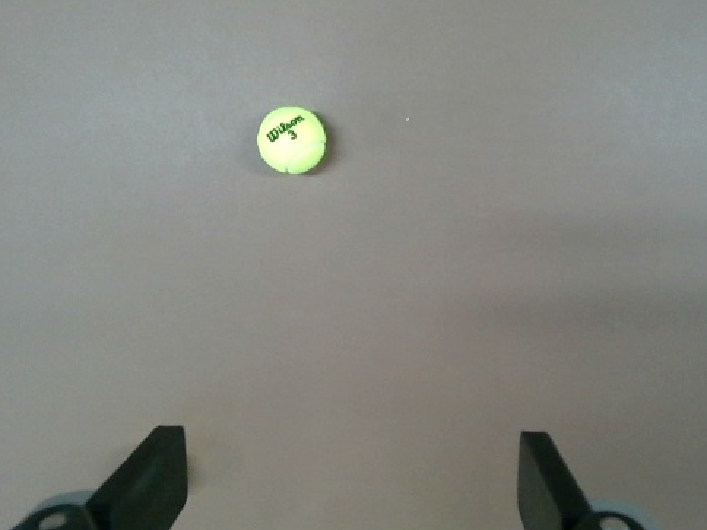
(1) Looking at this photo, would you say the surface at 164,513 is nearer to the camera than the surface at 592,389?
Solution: Yes.
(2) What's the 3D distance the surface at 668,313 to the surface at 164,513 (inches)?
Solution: Approx. 24.7 inches.
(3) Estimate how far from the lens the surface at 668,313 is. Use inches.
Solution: Approx. 24.5 inches.
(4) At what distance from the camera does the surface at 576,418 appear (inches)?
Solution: Approx. 25.7 inches.
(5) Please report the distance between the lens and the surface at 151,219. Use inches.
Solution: Approx. 25.6 inches.
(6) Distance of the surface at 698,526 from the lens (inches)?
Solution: Approx. 26.2 inches.
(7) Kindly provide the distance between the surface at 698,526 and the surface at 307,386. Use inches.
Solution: Approx. 19.8 inches.
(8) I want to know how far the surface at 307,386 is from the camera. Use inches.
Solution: Approx. 26.4 inches.
